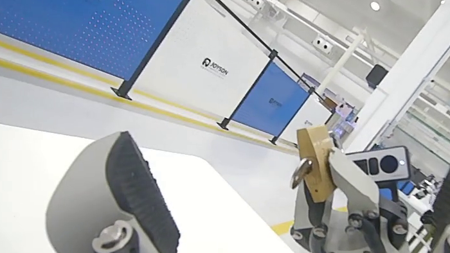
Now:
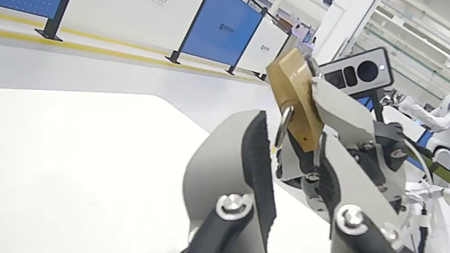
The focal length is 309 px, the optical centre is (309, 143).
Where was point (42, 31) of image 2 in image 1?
[116, 89]
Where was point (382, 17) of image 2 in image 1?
[425, 104]
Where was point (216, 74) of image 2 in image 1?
[260, 142]
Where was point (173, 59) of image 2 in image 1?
[223, 125]
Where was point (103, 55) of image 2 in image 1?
[164, 115]
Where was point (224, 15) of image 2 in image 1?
[274, 90]
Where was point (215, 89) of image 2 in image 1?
[256, 156]
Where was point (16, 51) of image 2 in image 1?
[91, 103]
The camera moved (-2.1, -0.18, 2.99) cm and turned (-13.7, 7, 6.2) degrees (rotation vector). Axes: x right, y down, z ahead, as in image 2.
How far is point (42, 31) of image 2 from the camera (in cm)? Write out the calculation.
Same point in image 1: (116, 89)
Lens distortion: too large to triangulate
Depth by eye ≈ 207.1 cm
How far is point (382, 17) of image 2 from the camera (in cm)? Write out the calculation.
Same point in image 1: (425, 104)
Lens distortion: small
With the camera's turn undone = (425, 104) rotated by (13.7, -7, -6.2) degrees = (381, 17)
Shift in x = 381 - 382 = -1 px, too small to triangulate
Depth by eye ≈ 657.3 cm
